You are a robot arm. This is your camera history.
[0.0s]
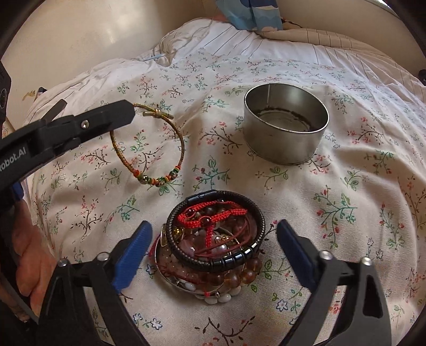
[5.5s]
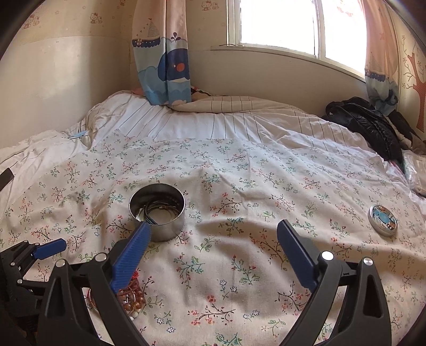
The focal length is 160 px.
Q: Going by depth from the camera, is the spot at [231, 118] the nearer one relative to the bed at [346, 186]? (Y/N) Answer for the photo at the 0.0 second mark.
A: N
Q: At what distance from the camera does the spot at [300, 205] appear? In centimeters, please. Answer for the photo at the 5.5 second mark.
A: Measured from the camera, the spot at [300, 205] is 29.2 cm away.
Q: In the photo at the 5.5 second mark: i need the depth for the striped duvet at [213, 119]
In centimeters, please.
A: In camera coordinates, the striped duvet at [213, 119] has a depth of 74.5 cm.
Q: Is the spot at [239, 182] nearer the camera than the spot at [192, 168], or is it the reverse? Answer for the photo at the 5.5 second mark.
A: For the spot at [239, 182] versus the spot at [192, 168], closer to the camera is the spot at [239, 182].
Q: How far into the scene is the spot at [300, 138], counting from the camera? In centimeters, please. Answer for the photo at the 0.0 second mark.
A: The picture puts the spot at [300, 138] at a depth of 13.2 cm.
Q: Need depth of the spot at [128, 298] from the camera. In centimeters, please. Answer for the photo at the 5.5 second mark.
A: Measured from the camera, the spot at [128, 298] is 14.9 cm away.
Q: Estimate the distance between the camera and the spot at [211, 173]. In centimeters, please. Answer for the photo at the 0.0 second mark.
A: The camera depth at the spot at [211, 173] is 16.6 cm.
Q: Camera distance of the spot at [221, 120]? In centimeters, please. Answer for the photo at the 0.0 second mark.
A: The depth of the spot at [221, 120] is 20.6 cm.
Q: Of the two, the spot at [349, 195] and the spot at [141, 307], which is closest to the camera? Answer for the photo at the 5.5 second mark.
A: Depth-wise, of the spot at [349, 195] and the spot at [141, 307], the nearer is the spot at [141, 307].
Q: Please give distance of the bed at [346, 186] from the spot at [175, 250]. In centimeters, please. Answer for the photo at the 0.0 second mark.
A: A string stretched from the bed at [346, 186] to the spot at [175, 250] would measure 16.6 cm.
